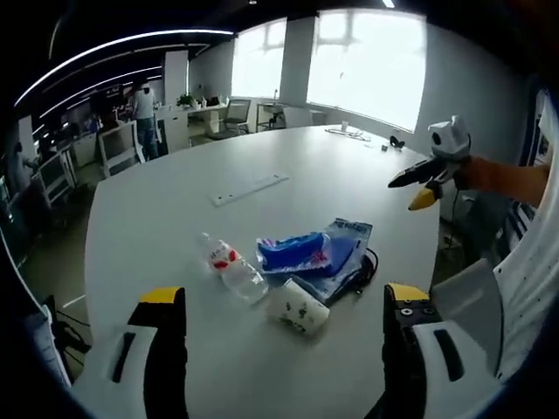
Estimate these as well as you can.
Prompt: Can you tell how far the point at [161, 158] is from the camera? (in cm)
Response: roughly 77.1 cm

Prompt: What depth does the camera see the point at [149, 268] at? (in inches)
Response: roughly 11.8 in

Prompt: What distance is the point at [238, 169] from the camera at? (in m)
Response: roughly 0.691 m

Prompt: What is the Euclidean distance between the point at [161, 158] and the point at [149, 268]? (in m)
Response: roughly 0.701 m

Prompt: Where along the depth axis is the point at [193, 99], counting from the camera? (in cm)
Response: roughly 258.0 cm

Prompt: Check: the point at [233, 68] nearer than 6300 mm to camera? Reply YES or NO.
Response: YES

